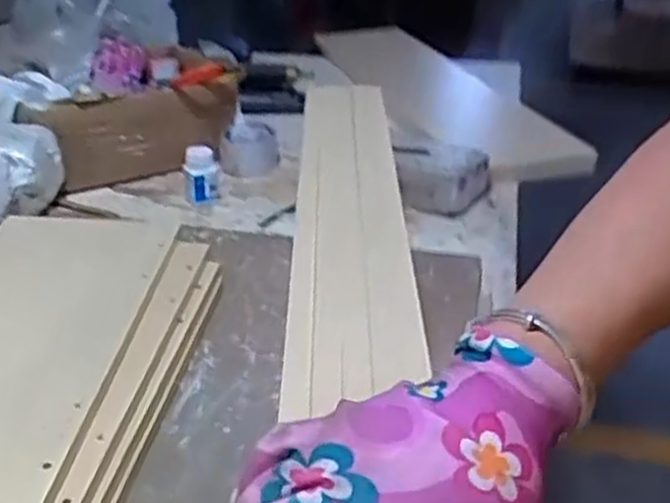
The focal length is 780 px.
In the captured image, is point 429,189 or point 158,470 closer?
point 158,470

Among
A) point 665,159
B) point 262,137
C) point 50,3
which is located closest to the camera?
point 665,159

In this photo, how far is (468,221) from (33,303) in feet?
1.84

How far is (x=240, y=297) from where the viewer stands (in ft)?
2.72

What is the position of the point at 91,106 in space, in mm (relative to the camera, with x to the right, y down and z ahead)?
(-346, -206, 1086)

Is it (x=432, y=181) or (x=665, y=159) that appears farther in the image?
(x=432, y=181)

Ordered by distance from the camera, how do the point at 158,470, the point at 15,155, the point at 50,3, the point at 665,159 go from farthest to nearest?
1. the point at 50,3
2. the point at 15,155
3. the point at 158,470
4. the point at 665,159

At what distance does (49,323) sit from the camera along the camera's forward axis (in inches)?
26.63

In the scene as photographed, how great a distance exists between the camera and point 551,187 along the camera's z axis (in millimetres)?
1147

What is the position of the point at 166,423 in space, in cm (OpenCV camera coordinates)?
(-14.5, 14.7, 65.6)

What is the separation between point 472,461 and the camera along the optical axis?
0.31 meters

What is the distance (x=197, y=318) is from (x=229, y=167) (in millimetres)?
470

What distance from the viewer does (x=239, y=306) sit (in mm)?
816

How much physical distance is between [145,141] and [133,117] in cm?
3.8

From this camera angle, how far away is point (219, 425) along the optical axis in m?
0.66

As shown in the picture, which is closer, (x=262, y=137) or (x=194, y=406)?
(x=194, y=406)

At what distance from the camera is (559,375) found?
331mm

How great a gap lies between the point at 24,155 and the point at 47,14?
1.827 ft

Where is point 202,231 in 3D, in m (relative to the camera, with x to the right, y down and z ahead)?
(-0.169, -0.026, 0.984)

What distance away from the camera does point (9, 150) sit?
951mm

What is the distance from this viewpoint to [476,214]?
1035 millimetres

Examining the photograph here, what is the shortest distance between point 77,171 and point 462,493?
3.049 feet

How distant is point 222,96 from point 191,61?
20.2cm
